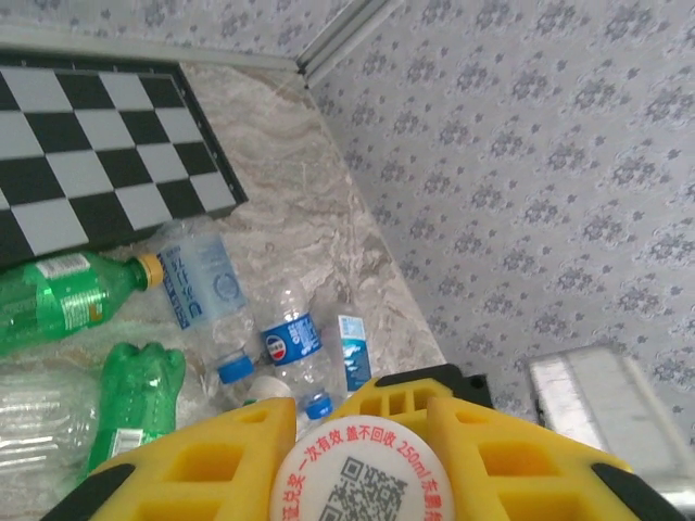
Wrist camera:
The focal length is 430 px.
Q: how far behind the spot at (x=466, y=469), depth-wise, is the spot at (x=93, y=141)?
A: ~0.318 metres
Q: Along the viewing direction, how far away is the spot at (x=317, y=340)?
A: ~0.468 metres
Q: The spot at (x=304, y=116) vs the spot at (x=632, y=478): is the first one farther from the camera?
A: yes
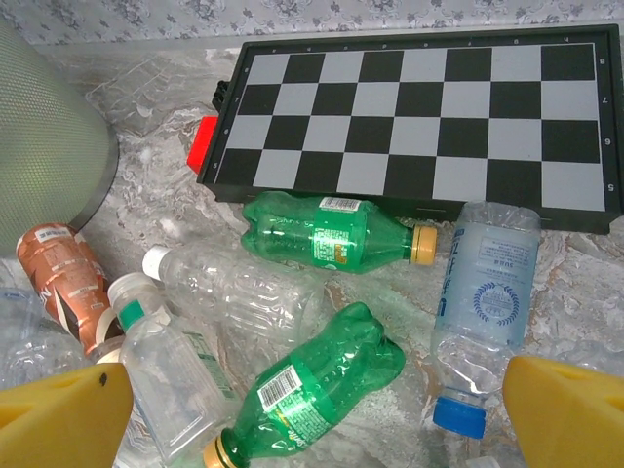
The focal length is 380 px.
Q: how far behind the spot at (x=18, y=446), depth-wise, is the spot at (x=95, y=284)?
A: ~0.294 metres
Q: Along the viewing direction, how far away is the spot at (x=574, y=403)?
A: ~0.070 metres
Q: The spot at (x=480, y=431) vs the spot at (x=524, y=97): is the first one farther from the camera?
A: no
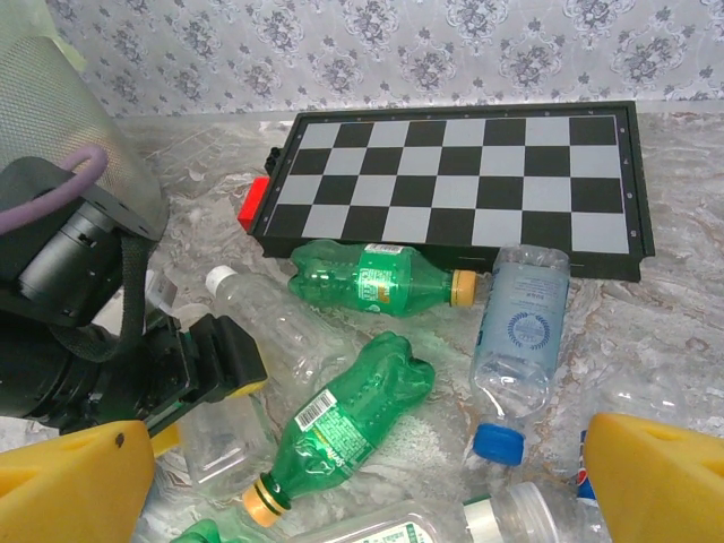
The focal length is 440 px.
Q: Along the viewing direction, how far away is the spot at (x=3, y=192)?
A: ~0.192 metres
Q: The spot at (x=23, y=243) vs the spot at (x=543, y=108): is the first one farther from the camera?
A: no
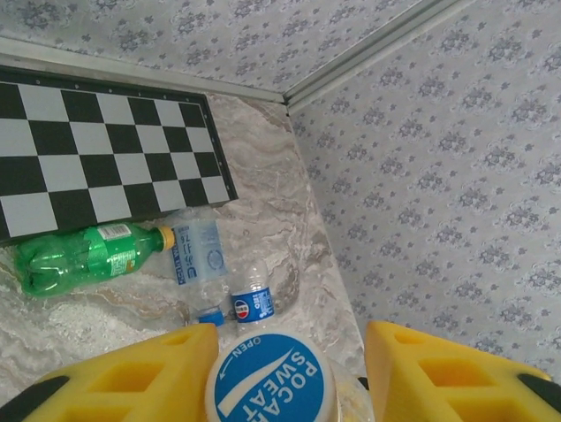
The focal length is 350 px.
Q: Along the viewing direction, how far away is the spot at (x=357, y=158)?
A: ~0.791 metres
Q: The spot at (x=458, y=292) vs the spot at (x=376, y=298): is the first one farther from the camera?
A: no
